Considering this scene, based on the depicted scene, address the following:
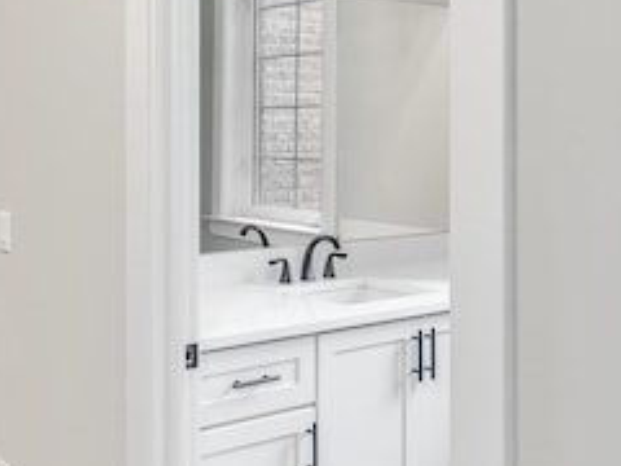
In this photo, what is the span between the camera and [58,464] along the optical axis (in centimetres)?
211

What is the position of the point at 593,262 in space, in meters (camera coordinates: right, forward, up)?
(0.32, 1.14, -0.03)

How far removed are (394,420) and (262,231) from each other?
0.72 metres

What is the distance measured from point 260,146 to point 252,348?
0.88 metres

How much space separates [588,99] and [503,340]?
0.32 m

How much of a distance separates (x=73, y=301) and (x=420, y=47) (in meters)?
1.82

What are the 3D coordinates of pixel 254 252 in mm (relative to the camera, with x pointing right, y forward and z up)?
(-191, 2886, -60)

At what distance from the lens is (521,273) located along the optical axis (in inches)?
47.4

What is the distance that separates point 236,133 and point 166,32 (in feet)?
3.44

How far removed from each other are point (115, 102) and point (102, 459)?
2.65 feet

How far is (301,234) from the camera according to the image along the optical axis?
117 inches

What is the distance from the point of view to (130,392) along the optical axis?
1850 mm

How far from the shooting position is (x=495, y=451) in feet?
4.03

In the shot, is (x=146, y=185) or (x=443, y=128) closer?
(x=146, y=185)

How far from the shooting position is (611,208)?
112 centimetres

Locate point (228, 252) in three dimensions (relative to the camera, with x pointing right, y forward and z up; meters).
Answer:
(-0.27, 2.83, -0.06)

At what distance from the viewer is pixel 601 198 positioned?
1.13 meters

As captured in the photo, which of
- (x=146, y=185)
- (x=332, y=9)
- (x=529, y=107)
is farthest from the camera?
(x=332, y=9)

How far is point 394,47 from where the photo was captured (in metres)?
3.27

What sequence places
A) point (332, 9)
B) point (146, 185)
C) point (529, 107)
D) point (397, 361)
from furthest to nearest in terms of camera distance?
point (332, 9)
point (397, 361)
point (146, 185)
point (529, 107)

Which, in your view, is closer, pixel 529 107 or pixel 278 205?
pixel 529 107

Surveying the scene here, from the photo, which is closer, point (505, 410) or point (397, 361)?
point (505, 410)

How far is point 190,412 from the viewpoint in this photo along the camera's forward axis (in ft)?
6.08
